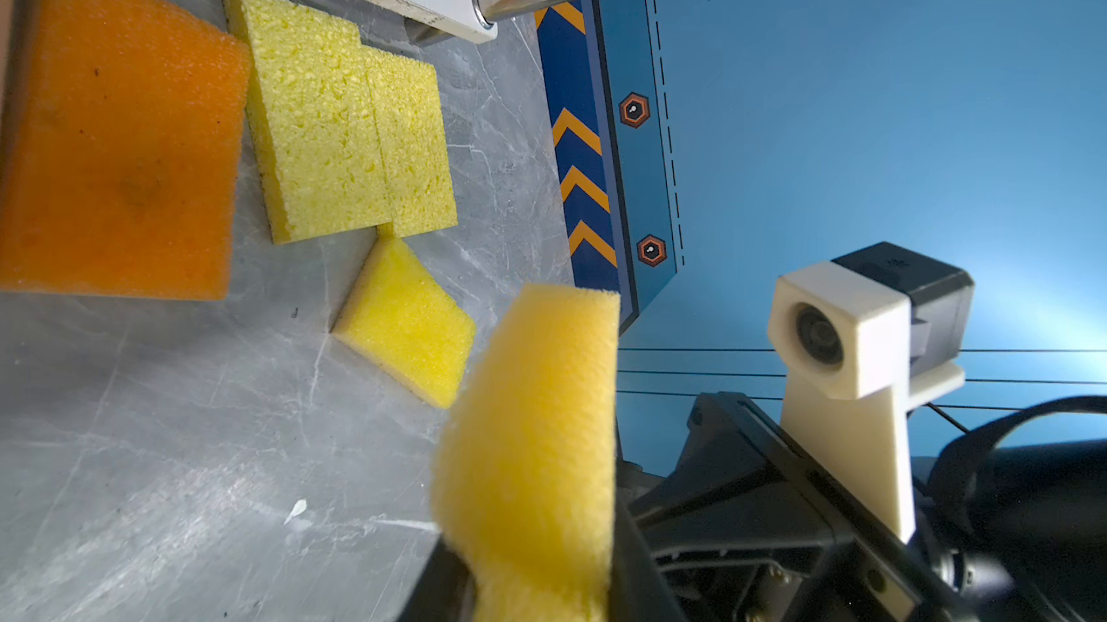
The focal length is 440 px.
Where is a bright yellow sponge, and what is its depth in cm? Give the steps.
Location: (410, 323)
Edge pixels: (378, 365), (437, 283)
Apparent size = sqrt((437 - 378)^2 + (365 - 283)^2) = 101 px
Physical size ≈ 6.7 cm
Depth = focal length * physical size / apparent size = 440 * 6.7 / 101 = 29.2 cm
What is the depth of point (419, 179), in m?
0.33
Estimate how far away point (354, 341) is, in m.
0.27
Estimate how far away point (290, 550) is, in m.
0.23
